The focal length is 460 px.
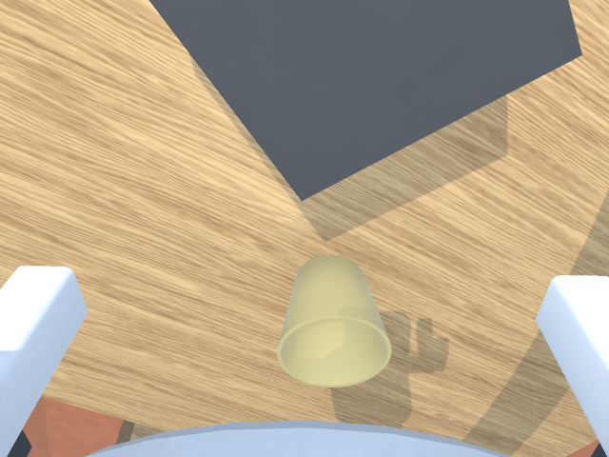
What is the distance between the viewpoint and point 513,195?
1.201ft

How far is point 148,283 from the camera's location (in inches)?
16.73

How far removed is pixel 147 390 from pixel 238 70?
436mm

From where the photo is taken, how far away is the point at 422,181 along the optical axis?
1.175 feet

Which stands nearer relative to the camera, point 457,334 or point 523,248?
point 523,248

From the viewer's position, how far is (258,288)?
0.429 m

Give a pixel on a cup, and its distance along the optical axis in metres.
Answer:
(332,339), 0.411 metres

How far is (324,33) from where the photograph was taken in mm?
199

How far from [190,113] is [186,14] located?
0.441ft

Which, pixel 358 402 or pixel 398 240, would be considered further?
pixel 358 402

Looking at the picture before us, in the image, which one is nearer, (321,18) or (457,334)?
(321,18)

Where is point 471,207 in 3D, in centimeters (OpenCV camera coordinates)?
(13.5, -1.7, 37.3)

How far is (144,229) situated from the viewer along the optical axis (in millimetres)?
387

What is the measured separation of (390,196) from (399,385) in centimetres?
25.7

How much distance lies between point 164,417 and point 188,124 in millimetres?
393

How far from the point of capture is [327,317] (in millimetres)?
332

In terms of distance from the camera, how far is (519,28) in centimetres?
19.7

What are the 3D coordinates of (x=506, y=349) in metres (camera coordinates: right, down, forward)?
(0.211, 0.127, 0.483)
